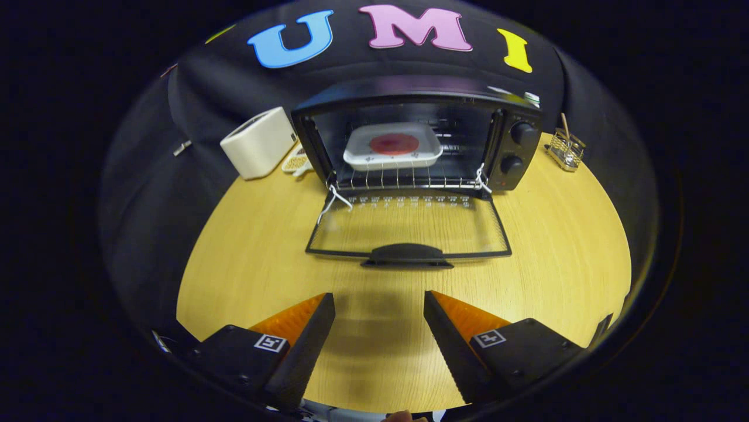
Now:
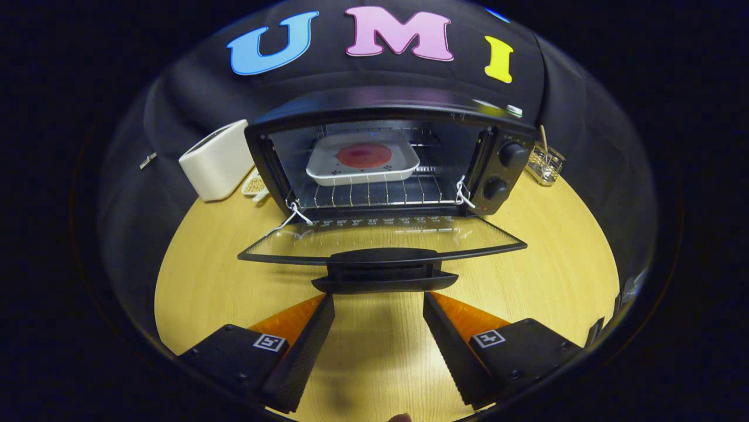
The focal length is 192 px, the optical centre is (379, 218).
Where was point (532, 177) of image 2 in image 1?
[555, 162]
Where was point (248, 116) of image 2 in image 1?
[284, 103]
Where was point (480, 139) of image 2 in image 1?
[492, 119]
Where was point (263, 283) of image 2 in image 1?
[301, 247]
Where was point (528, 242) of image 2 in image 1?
[548, 226]
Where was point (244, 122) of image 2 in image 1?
[281, 108]
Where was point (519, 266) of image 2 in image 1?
[539, 249]
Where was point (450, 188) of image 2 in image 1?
[474, 166]
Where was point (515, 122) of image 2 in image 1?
[527, 107]
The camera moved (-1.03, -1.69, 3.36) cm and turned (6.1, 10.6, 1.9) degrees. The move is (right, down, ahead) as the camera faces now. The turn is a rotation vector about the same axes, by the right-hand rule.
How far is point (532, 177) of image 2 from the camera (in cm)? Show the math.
Match in image 1: (555, 162)
Lens distortion: too large to triangulate
Estimated depth ≈ 37.0 cm
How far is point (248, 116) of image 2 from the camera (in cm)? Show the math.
Match in image 1: (284, 103)
Lens distortion: too large to triangulate
Estimated depth ≈ 45.4 cm
